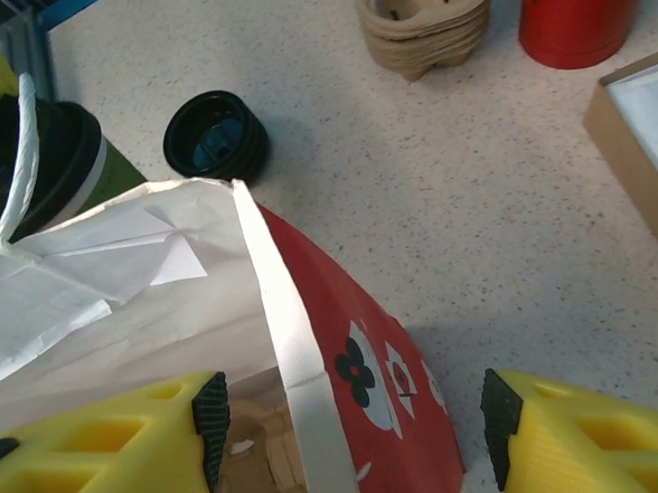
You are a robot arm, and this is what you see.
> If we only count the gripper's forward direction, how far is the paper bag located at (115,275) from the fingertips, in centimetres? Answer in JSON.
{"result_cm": 6.0}
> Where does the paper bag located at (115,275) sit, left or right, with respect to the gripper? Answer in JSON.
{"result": "left"}
